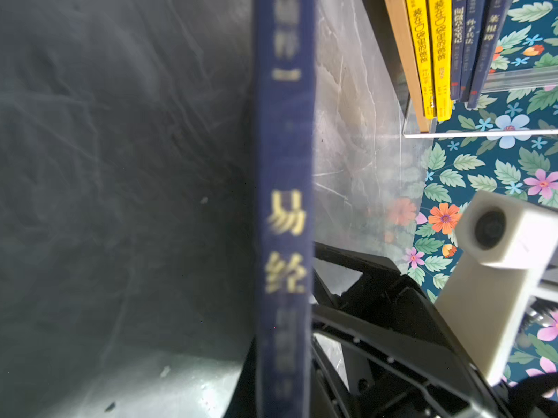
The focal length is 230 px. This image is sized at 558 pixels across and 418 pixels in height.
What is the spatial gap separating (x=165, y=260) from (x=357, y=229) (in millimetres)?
230

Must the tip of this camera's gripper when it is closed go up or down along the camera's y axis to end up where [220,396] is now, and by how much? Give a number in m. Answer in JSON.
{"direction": "down", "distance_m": 0.051}

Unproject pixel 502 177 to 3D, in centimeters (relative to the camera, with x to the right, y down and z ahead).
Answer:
(61.3, -8.1, 64.0)

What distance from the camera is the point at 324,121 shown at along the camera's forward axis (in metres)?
0.179

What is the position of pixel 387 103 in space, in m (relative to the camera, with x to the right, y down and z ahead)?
(0.135, -0.123, 0.292)

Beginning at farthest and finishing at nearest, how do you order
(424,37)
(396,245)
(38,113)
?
(396,245) → (424,37) → (38,113)

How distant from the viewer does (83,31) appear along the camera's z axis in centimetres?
6.7

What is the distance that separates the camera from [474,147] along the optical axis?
68.0cm

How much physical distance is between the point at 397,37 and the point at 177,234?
0.228 meters

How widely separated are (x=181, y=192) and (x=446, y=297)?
0.166 meters

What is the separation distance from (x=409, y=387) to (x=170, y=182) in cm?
14.3

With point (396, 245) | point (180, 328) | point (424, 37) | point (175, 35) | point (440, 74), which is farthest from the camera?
point (396, 245)

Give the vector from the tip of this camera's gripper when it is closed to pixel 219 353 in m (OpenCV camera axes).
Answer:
(-0.033, 0.024, 0.036)

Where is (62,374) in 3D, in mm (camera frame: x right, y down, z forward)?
(-70, 50, 75)

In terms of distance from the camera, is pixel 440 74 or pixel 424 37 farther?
pixel 440 74

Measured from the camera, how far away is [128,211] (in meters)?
0.083

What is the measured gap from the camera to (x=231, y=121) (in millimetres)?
112

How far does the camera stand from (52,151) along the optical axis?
2.59 inches

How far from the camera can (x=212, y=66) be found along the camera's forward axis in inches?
3.93

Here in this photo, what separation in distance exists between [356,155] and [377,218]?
13.3cm

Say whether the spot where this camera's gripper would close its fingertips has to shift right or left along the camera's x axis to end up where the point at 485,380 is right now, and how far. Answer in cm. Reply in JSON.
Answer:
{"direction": "right", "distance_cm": 10.5}

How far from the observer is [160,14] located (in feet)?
0.268

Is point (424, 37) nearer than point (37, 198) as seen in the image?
No

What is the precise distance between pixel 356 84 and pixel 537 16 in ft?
1.903

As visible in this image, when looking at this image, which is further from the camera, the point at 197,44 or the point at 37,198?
the point at 197,44

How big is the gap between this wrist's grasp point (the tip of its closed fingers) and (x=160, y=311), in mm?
51

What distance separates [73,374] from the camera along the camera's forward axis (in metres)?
0.077
